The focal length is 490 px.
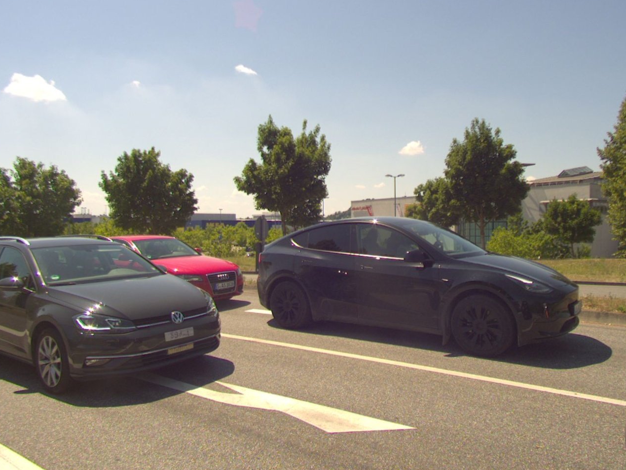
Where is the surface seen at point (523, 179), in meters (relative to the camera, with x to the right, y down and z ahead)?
(13.11, -3.36, 30.26)

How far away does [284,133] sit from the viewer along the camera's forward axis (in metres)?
29.2

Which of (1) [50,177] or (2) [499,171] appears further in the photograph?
(1) [50,177]

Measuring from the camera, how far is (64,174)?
43592mm

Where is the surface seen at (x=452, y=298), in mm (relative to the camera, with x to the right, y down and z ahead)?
(1643, 722, 5749)

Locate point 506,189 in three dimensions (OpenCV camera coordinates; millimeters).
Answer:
(12262, -2780, 30763)

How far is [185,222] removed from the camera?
1570 inches

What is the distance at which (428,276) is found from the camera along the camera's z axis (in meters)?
5.94

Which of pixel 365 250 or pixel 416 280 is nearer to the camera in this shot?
pixel 416 280

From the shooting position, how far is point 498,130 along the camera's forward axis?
94.9 ft

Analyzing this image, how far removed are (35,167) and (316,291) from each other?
44.2 meters

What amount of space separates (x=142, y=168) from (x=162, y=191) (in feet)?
8.41

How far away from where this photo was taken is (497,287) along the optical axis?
215 inches

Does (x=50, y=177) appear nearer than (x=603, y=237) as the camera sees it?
Yes

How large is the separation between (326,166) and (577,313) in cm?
2484

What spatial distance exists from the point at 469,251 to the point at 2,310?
235 inches

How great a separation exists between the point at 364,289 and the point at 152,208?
34.0 metres

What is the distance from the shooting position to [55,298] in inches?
189

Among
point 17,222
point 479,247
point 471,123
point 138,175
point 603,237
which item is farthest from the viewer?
point 603,237

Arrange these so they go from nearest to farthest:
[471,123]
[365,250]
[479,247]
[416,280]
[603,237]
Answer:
[416,280], [365,250], [479,247], [471,123], [603,237]

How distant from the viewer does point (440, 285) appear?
5.77 meters

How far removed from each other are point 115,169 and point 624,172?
33.5m

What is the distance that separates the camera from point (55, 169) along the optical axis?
42057 millimetres
